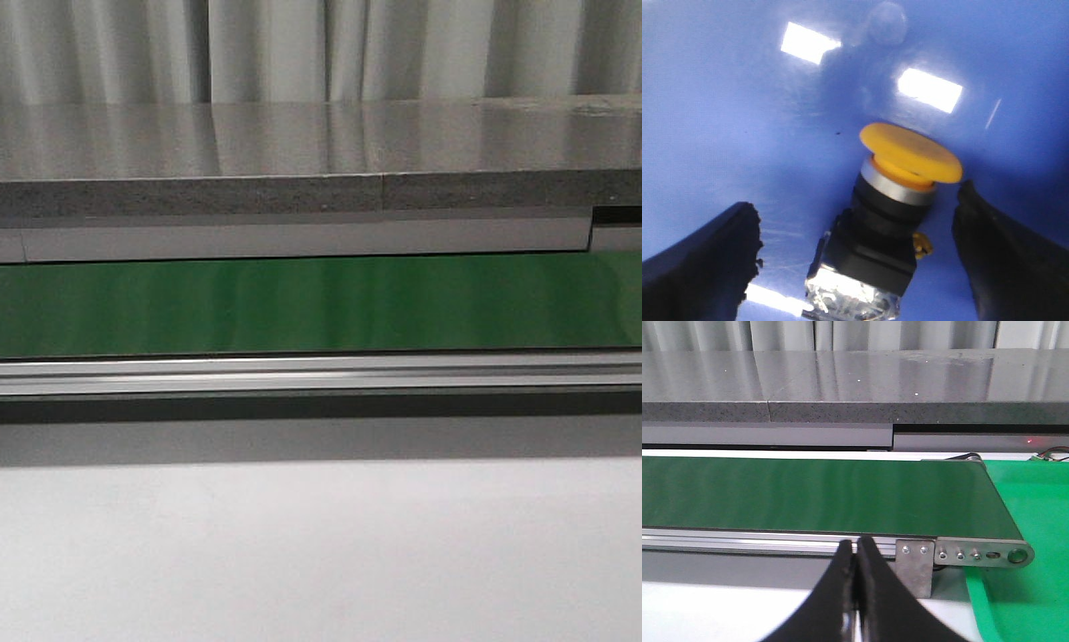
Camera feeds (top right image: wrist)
1. State the gripper-frame displacement from the fingertips to the round yellow-orange cap near (908, 152).
(1) right 19 millimetres, up 30 millimetres and forward 8 millimetres (2) right 19 millimetres, down 30 millimetres and forward 8 millimetres
(1) right 19 millimetres, up 30 millimetres and forward 8 millimetres
2. State the gripper-frame displacement from the fingertips to the button near (892, 214). (Unit: mm)
right 13 millimetres, up 9 millimetres and forward 3 millimetres
